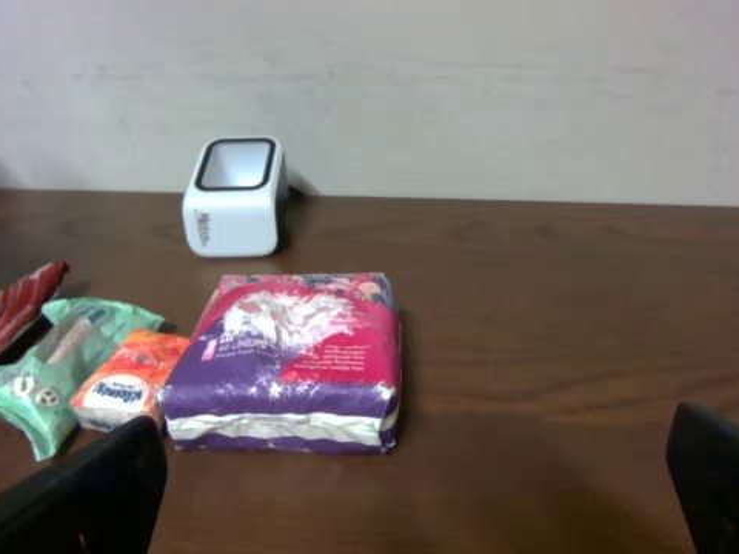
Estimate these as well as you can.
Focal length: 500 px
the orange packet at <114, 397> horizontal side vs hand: Left
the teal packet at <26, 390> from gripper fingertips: 296 mm
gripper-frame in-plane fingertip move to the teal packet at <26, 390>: 223 mm to the left; 110 mm down
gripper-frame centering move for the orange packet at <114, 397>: 169 mm to the left; 112 mm down
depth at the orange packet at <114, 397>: 286 mm
